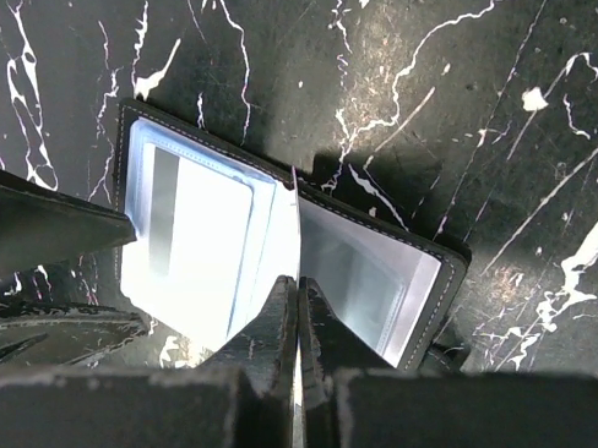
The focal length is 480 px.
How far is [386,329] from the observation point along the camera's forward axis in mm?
171

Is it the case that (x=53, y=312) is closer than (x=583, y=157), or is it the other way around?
(x=583, y=157)

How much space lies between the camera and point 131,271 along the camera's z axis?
0.778 feet

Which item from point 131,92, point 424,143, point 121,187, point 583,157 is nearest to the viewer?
point 583,157

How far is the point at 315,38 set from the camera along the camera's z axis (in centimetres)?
15.9

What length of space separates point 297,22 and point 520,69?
0.072 meters

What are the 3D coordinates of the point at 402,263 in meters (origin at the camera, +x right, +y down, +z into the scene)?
(0.035, 0.013, 0.161)

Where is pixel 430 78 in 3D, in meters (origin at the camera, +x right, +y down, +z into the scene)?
(0.040, -0.044, 0.146)

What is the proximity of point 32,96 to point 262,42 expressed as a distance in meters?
0.144

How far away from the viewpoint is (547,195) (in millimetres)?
141

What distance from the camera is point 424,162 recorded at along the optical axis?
156mm

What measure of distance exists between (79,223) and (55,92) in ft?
0.246

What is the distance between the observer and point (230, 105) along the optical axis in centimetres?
18.5

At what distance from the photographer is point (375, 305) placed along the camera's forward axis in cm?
17.0

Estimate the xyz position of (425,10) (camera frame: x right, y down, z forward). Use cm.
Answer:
(3.7, -6.2, 14.0)

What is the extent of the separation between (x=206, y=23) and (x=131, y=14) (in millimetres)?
38

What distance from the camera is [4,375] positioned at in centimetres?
3.5

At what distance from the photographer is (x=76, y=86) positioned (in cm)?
22.5

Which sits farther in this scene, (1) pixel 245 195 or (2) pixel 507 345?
(1) pixel 245 195

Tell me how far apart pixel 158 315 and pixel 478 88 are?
0.586 feet

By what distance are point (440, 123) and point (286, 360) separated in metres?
0.097

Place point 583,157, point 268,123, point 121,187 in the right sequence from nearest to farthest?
point 583,157
point 268,123
point 121,187

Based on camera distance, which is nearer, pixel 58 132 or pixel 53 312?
pixel 53 312
